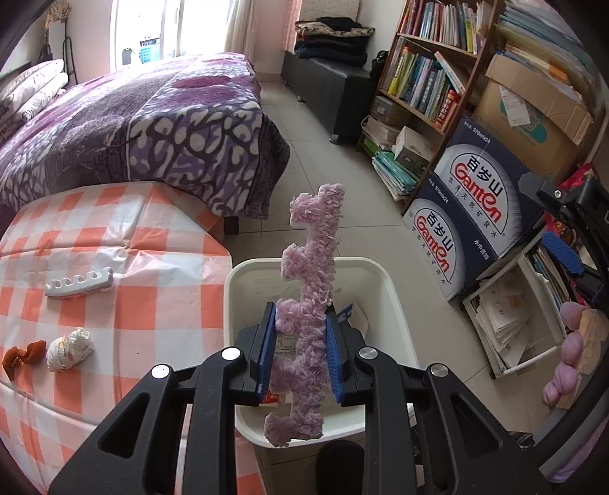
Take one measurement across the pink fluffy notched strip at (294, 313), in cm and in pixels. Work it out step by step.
Physical size ≈ 2.3 cm
Edges: (277, 312), (325, 316)
Size in pixels = √((325 - 277)² + (316 - 312)²) = 48 px
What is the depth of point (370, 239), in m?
0.73
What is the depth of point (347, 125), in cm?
99.8
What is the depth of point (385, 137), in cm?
86.5
